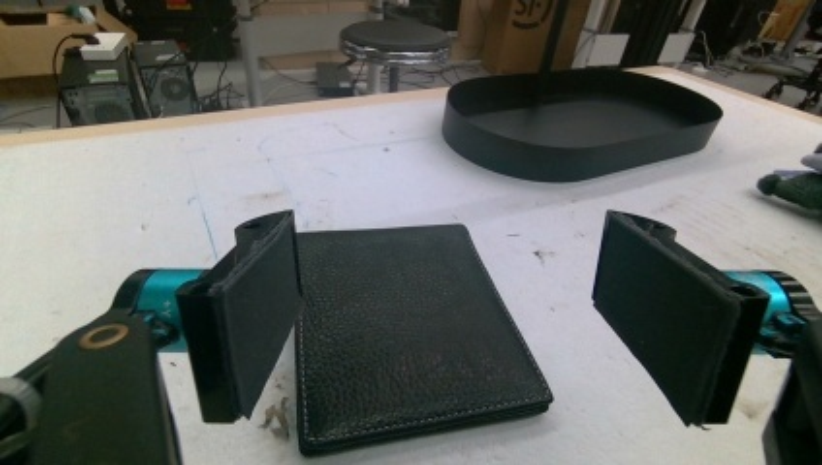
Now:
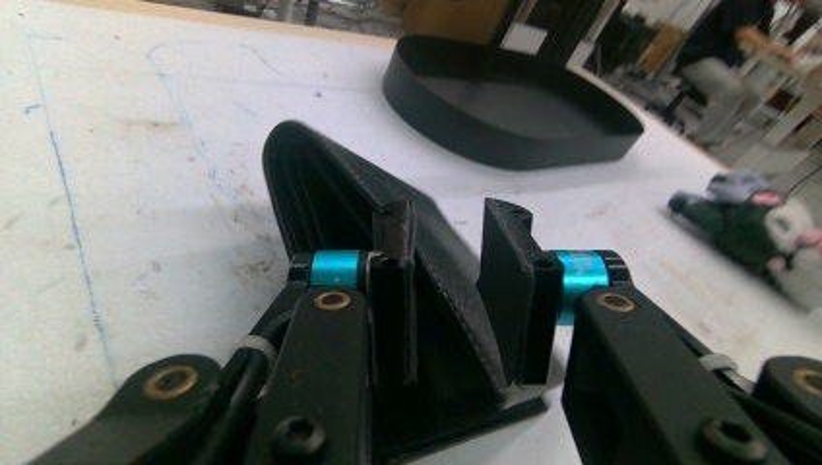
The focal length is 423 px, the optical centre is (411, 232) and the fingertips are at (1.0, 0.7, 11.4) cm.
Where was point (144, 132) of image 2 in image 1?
[259, 203]
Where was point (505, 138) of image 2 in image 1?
[557, 155]
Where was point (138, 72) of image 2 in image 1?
[253, 161]
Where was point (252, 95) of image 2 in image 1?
[334, 161]
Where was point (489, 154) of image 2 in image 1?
[543, 171]
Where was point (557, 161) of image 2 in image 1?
[621, 165]
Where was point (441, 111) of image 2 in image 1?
[490, 143]
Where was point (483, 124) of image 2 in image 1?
[534, 147]
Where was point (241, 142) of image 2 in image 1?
[326, 198]
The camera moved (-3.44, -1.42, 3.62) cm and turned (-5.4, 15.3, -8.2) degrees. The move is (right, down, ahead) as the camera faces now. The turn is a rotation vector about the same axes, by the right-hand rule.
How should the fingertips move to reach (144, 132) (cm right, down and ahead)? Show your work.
In image 1: (259, 203)
Lens distortion: small, but the shift is too small to rely on once the turn is undone
Depth by eye ≈ 19.9 cm
Right of the camera ≈ -12.7 cm
Down from the camera ≈ -4.8 cm
From the fingertips = (right, down, depth) - fingertips = (-12.7, -4.8, 19.9) - (1.0, 0.7, 11.4) = (-13.7, -5.5, 8.5) cm
Between the fingers? no
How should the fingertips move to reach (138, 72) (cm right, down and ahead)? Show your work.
In image 1: (253, 161)
Lens distortion: small, but the shift is too small to rely on once the turn is undone
Depth by eye ≈ 23.2 cm
Right of the camera ≈ -15.2 cm
Down from the camera ≈ -8.9 cm
From the fingertips = (right, down, depth) - fingertips = (-15.2, -8.9, 23.2) - (1.0, 0.7, 11.4) = (-16.2, -9.6, 11.8) cm
Between the fingers? no
